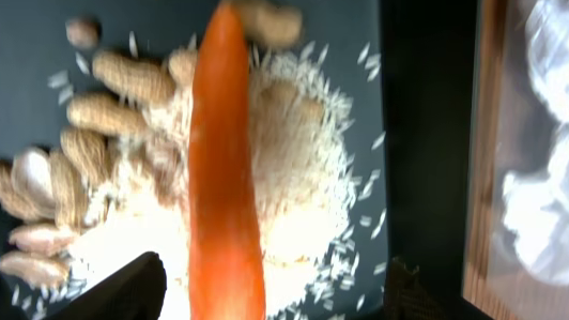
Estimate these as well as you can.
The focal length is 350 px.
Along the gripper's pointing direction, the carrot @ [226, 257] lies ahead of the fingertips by 0.5 in.
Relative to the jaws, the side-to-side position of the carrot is 0.6 in to the left.
